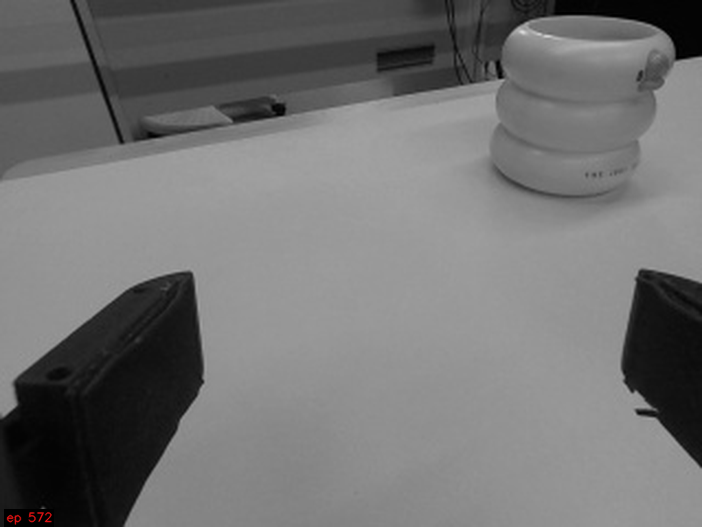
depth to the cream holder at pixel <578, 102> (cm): 28.5
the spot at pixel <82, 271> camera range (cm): 27.7
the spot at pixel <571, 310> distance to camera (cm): 23.4
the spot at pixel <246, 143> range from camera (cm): 41.8
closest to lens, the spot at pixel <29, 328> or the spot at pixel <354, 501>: spot at pixel <354, 501>
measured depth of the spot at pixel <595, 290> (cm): 24.6
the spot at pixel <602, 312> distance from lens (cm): 23.3
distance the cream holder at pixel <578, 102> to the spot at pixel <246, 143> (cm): 26.5
